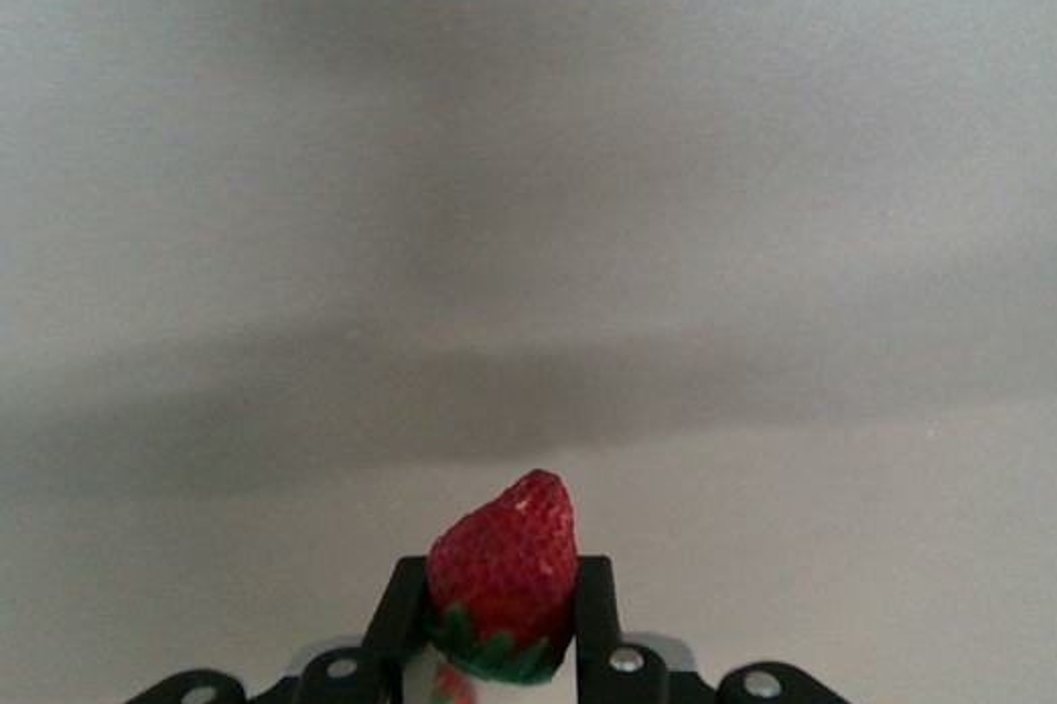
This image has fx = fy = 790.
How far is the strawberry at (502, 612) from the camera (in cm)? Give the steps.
True span: about 3.4 cm
Edges: (502, 494), (502, 680)
Span in pixels = 680 - 494 = 186 px
Depth = focal length * true span / span in pixels = 790 * 3.4 / 186 = 14.4 cm
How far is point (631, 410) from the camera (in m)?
0.23
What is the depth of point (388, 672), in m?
0.12
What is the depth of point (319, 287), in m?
0.21
